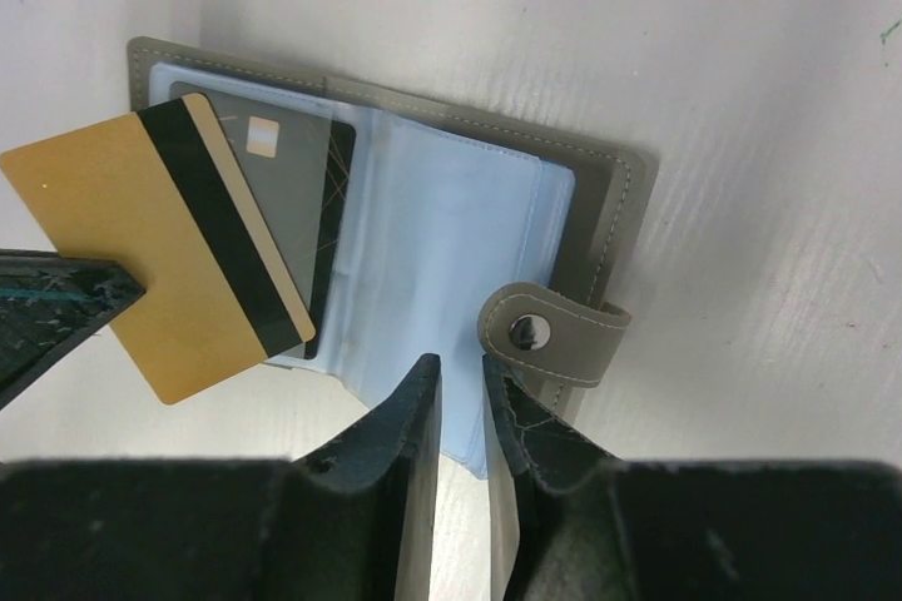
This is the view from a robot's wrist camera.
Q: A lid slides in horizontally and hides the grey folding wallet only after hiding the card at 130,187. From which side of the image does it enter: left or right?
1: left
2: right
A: 1
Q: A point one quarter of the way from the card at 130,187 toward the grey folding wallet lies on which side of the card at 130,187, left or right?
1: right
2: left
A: 1
